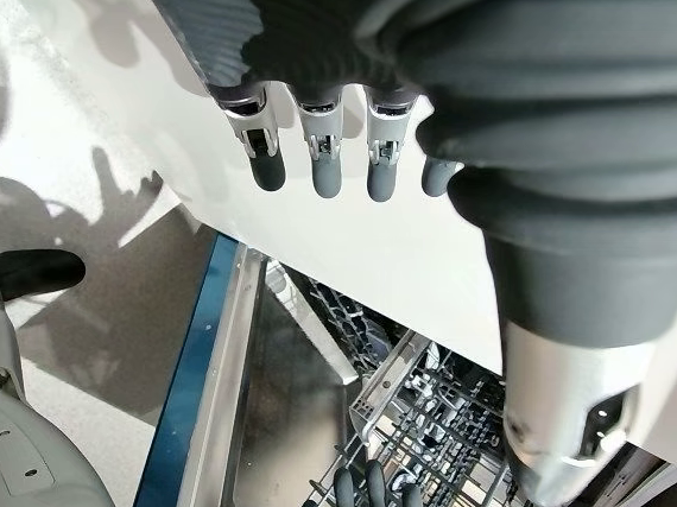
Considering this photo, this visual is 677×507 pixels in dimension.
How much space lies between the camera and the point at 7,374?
395 mm

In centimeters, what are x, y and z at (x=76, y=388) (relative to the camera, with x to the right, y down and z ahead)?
(-56.2, 29.2, 79.3)

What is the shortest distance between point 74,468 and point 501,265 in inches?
13.23

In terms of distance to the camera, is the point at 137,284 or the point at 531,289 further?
the point at 137,284

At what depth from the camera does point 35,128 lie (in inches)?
24.20

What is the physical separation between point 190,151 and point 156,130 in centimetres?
7.7

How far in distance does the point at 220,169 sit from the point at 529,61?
1.553ft

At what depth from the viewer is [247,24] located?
71mm

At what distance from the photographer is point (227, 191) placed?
518mm

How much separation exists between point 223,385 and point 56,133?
525mm

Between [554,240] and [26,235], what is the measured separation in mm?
816

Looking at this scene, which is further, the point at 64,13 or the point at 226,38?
the point at 64,13

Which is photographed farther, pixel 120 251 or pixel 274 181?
pixel 120 251

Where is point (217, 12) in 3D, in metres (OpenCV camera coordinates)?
(-0.022, -0.043, 0.070)

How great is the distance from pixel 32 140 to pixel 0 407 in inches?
19.61

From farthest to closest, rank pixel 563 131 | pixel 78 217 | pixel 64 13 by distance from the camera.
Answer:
1. pixel 78 217
2. pixel 64 13
3. pixel 563 131

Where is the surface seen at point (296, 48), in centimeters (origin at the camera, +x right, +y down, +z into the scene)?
(-0.8, -3.9, 7.4)

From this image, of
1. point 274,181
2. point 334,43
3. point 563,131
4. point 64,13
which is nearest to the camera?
point 563,131

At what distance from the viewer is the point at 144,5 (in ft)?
1.086

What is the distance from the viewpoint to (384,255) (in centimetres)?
34.9

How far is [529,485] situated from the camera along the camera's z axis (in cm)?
8.3

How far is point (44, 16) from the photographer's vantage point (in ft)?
1.589

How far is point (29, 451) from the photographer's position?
0.261m
